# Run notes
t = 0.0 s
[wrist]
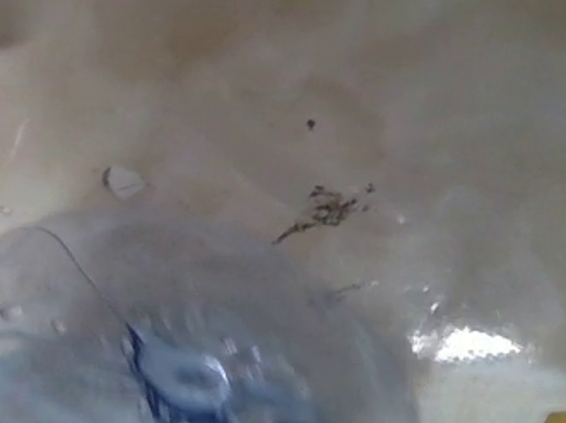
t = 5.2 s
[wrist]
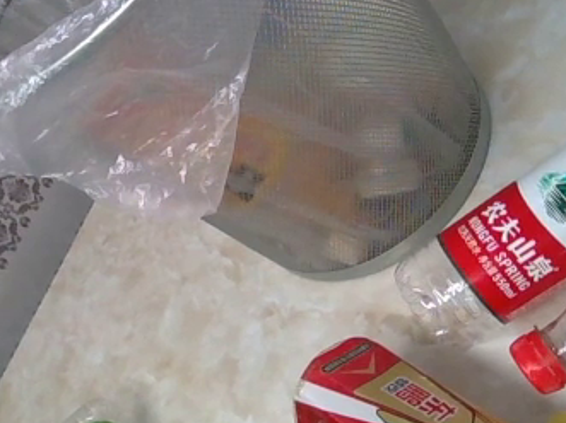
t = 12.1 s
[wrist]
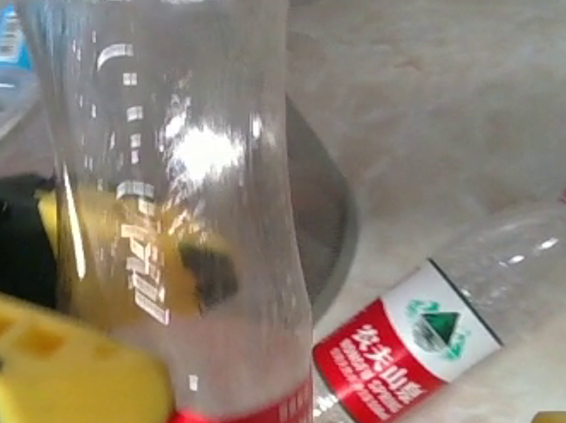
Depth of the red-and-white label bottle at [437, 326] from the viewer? about 0.379m
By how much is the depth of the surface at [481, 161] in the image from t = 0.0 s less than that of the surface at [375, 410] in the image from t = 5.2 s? 0.250m
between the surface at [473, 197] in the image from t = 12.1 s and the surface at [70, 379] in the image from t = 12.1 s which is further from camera the surface at [473, 197] in the image from t = 12.1 s
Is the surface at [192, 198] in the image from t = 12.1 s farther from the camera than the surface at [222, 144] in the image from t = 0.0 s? yes
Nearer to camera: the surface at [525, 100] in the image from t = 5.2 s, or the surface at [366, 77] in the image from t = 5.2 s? the surface at [366, 77] in the image from t = 5.2 s
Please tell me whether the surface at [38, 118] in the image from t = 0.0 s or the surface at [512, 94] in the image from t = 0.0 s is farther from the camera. the surface at [38, 118] in the image from t = 0.0 s
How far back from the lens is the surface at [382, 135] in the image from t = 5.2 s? about 0.418m
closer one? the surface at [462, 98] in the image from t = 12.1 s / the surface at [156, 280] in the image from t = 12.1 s the surface at [156, 280] in the image from t = 12.1 s
